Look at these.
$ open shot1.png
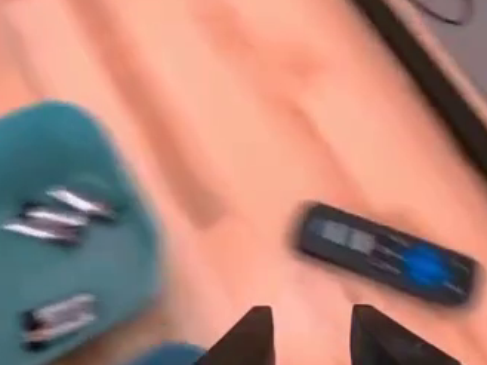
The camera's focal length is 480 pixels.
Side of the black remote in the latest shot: right.
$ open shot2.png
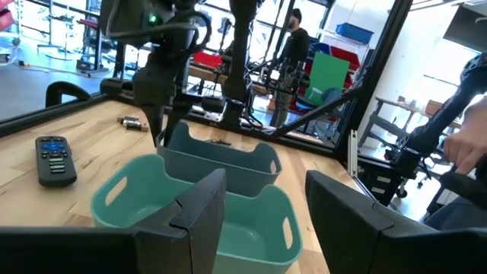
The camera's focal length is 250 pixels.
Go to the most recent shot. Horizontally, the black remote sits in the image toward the left.
